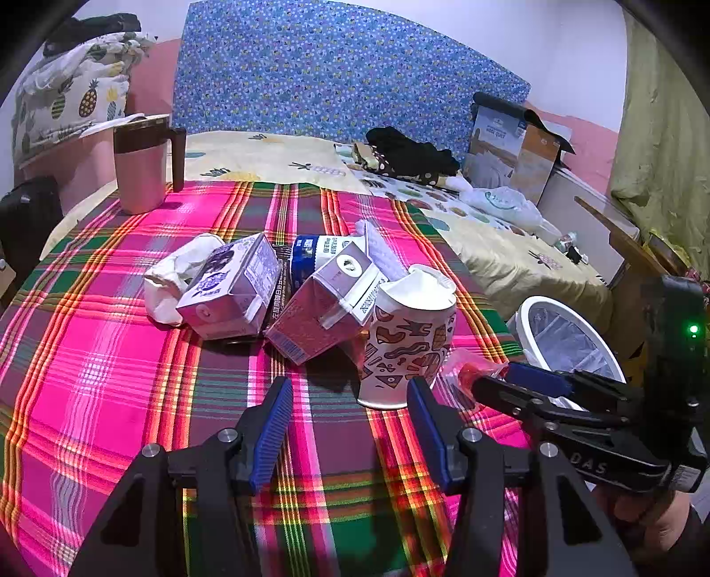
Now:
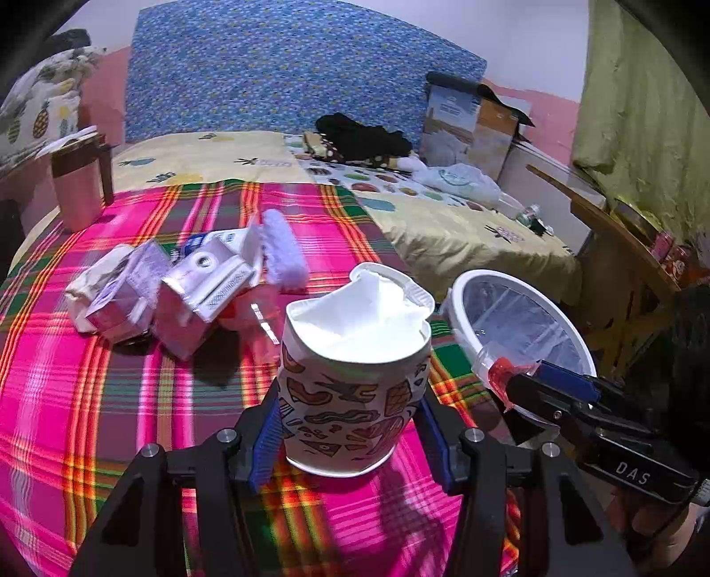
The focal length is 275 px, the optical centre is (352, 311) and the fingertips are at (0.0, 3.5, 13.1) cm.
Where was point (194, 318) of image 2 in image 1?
[343, 322]
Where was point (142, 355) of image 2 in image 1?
[244, 355]
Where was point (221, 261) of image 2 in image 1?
[364, 267]
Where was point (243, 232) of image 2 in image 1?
[362, 241]
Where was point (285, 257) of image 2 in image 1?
[390, 270]
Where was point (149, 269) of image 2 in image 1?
[262, 266]
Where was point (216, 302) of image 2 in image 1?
[366, 307]
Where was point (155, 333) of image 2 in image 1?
[268, 334]
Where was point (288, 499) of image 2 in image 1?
[414, 500]
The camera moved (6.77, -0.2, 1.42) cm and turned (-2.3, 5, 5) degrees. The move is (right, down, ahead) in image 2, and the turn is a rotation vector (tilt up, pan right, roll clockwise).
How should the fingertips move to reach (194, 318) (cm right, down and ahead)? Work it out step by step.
Match in image 1: (343, 322)
Lens distortion: too large to triangulate
Depth by eye ≈ 12.6 cm
Right of the camera ≈ -8.2 cm
Down from the camera ≈ 0.4 cm
From the fingertips = (right, down, depth) − fingertips = (-8.2, 0.4, 12.6) − (0.0, 3.5, 13.1) = (-8.2, -3.1, -0.5) cm
Between the fingers? no
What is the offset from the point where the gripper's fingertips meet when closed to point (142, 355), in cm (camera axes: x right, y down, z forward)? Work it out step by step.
Match in image 1: (244, 355)
Lens distortion: too large to triangulate
Depth by eye ≈ 15.6 cm
Right of the camera ≈ -15.4 cm
Down from the camera ≈ 3.2 cm
From the fingertips = (right, down, depth) − fingertips = (-15.4, 3.2, 15.6) − (0.0, 3.5, 13.1) = (-15.4, -0.3, 2.5) cm
Between the fingers? no
